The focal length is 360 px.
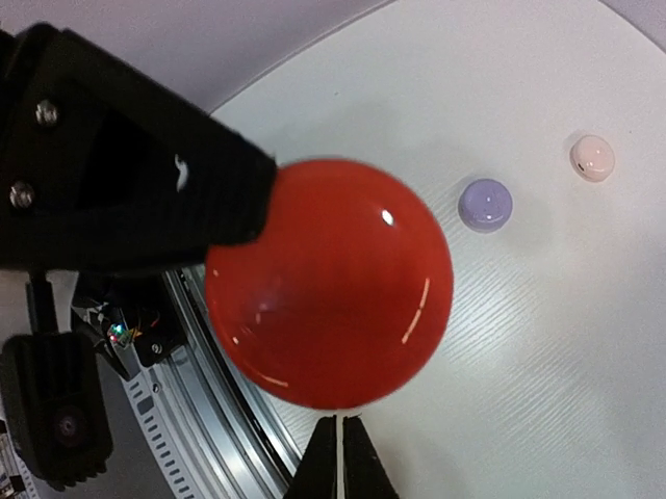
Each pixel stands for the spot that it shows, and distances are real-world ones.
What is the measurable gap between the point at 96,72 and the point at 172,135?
0.029m

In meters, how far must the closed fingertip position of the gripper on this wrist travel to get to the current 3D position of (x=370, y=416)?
0.221

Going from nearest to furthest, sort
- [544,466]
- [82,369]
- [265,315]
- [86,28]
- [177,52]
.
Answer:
[265,315]
[82,369]
[544,466]
[86,28]
[177,52]

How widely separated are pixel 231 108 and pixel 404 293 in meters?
0.442

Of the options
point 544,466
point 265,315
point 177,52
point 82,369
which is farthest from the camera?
point 177,52

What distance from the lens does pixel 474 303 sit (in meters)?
0.297

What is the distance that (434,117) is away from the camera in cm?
35.6

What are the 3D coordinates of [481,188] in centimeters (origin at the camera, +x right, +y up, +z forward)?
(13.6, 5.6, 30.8)

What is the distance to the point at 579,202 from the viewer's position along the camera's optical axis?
0.966ft

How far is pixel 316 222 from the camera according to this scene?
0.063 meters

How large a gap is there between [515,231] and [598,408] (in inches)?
7.44

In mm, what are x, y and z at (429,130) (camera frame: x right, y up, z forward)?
(100, 125, 354)

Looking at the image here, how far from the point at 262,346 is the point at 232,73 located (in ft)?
1.663

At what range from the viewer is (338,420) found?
11.47 inches

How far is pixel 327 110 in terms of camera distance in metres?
0.392

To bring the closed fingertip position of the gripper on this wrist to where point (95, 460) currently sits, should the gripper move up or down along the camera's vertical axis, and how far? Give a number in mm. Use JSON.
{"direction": "down", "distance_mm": 23}

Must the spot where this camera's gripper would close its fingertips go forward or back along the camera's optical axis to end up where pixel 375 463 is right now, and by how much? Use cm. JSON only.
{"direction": "back", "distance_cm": 2.6}

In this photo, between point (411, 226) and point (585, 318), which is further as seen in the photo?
point (585, 318)

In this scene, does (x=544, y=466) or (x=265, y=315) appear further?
(x=544, y=466)

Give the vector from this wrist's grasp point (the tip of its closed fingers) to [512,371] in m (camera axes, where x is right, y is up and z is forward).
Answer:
(0.154, -0.055, 0.178)

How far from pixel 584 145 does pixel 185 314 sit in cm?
45.9

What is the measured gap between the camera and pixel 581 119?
1.034 ft

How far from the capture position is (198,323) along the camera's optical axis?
354 mm

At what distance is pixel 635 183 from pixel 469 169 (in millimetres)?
195

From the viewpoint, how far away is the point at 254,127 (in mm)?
412

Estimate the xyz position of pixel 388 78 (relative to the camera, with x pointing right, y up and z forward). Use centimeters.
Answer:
(6.4, 20.2, 38.6)

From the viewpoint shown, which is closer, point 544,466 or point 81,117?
point 81,117
